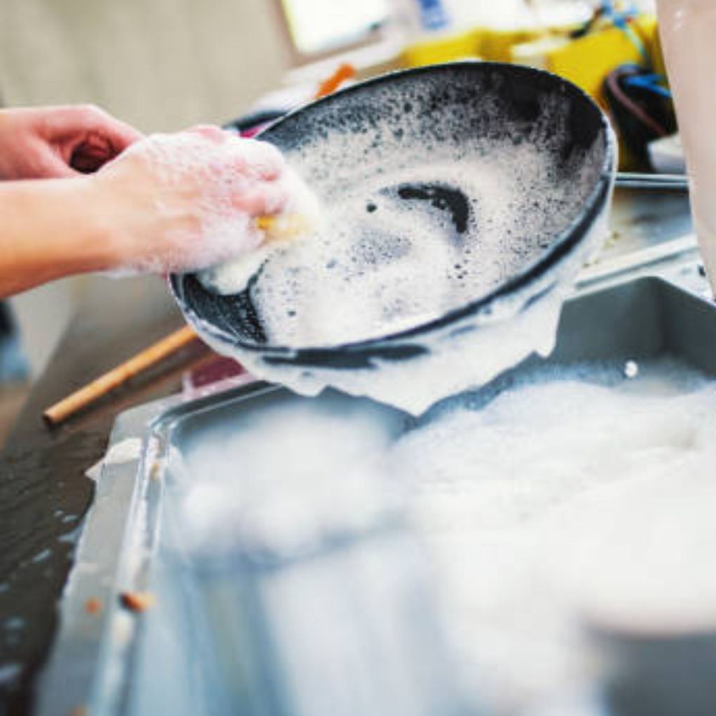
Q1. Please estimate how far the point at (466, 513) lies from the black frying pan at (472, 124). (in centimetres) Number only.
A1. 23.7

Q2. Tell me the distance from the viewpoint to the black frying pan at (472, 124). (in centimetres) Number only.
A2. 78.0

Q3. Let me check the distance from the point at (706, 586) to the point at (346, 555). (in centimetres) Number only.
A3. 21.9

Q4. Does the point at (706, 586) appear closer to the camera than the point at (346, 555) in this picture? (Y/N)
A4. Y

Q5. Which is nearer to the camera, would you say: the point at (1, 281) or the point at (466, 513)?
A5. point at (1, 281)

